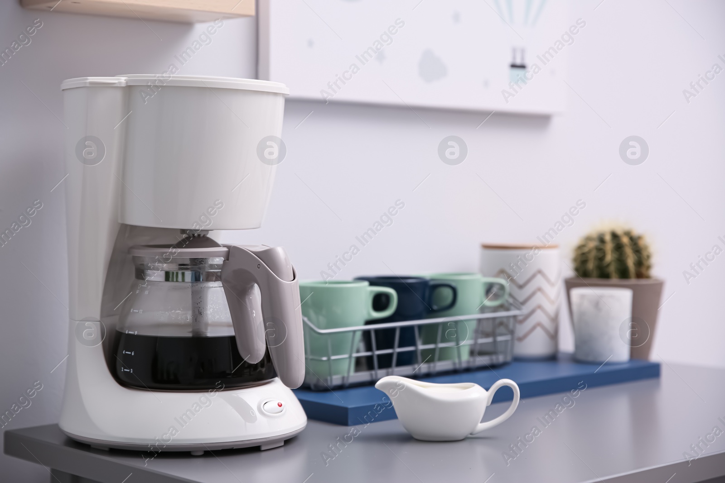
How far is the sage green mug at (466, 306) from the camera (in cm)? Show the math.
Edges: (464, 273), (464, 360)
Actual span ≈ 8.8 cm
Span in the image = 360 − 273 = 87 px
Focal length ≈ 1690 px
Depth = focal length × actual span ÷ span in the image = 1690 × 8.8 ÷ 87 = 170.9 cm
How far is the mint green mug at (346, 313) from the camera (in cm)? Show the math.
Edges: (325, 281), (325, 381)
Actual span ≈ 9.5 cm
Span in the image = 381 − 281 = 100 px
Depth = focal length × actual span ÷ span in the image = 1690 × 9.5 ÷ 100 = 160.6 cm
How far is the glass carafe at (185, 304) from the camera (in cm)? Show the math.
Edges: (114, 369), (275, 369)
Actual span ≈ 13.6 cm
Span in the image = 275 − 114 = 161 px
Depth = focal length × actual span ÷ span in the image = 1690 × 13.6 ÷ 161 = 142.8 cm
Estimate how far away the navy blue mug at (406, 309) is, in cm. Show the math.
Edges: (453, 286), (379, 368)
Actual span ≈ 10.9 cm
Span in the image = √((453 − 379)² + (368 − 286)²) = 110 px
Depth = focal length × actual span ÷ span in the image = 1690 × 10.9 ÷ 110 = 167.5 cm
